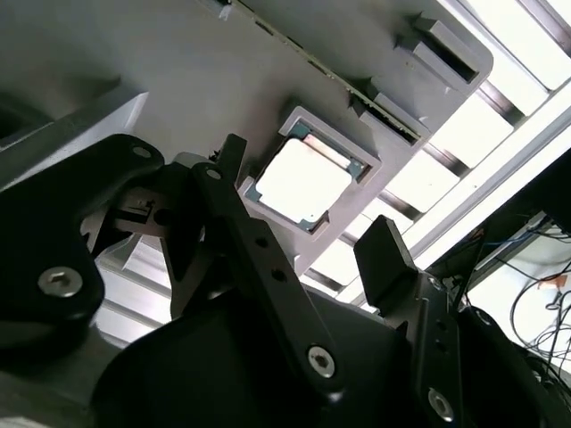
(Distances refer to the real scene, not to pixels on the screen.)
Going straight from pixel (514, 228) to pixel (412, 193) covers 100.0 cm.
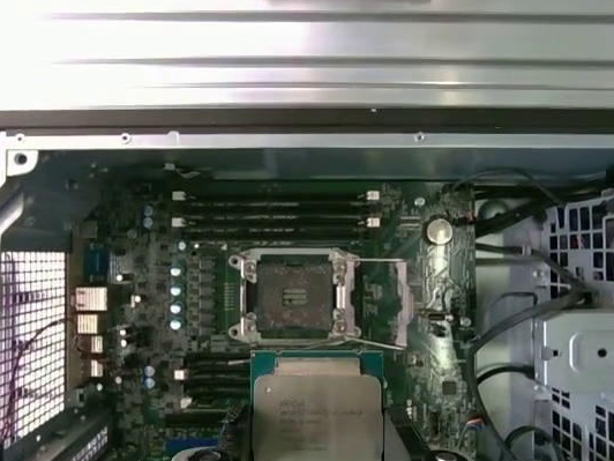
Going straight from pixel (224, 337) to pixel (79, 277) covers 11.8 cm.
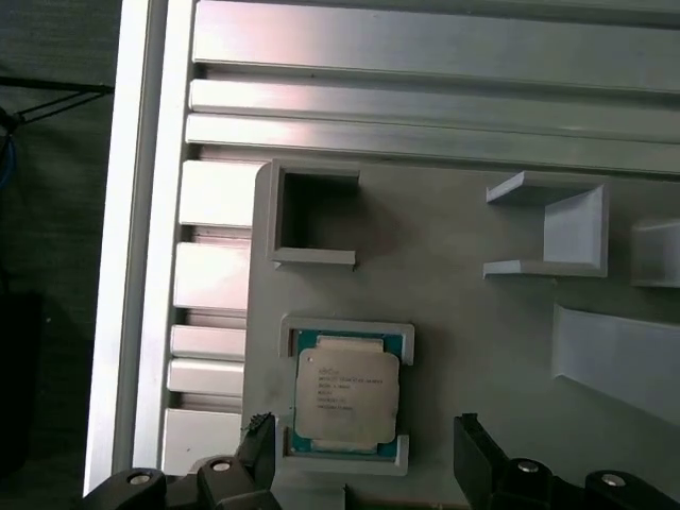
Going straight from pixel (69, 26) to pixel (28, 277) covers 65.5 cm.
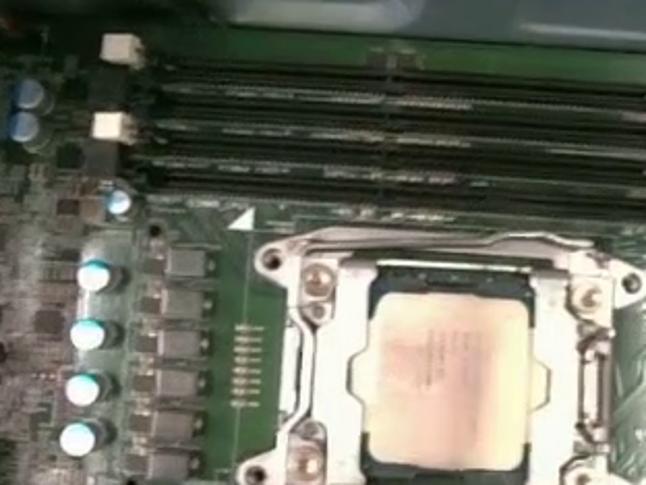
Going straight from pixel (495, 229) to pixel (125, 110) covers 9.9 cm.
